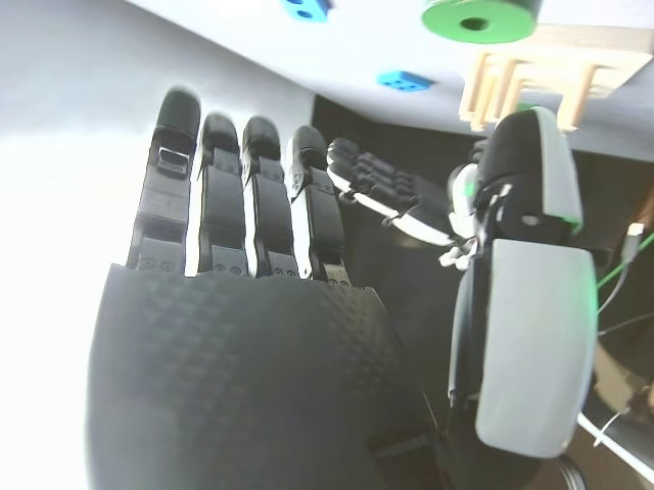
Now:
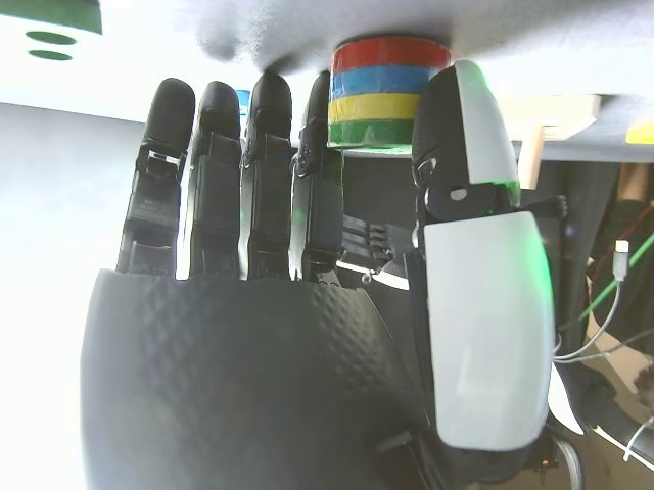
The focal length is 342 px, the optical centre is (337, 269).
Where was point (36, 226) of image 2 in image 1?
[64, 114]
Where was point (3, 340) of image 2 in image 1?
[17, 225]
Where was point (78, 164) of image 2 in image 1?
[113, 60]
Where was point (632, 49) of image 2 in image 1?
out of view
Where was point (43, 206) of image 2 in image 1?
[74, 95]
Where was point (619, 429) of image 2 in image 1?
[596, 414]
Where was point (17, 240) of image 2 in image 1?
[44, 124]
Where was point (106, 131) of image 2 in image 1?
[146, 31]
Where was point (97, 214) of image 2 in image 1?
[125, 117]
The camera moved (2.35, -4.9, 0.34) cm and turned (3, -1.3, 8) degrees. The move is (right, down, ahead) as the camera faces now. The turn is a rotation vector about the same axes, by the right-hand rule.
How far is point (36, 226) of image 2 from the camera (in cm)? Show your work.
Match in image 1: (64, 114)
Lens distortion: too large to triangulate
Estimated depth ≈ 30.5 cm
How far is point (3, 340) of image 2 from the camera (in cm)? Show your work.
Match in image 1: (17, 225)
Lens distortion: too large to triangulate
Estimated depth ≈ 29.9 cm
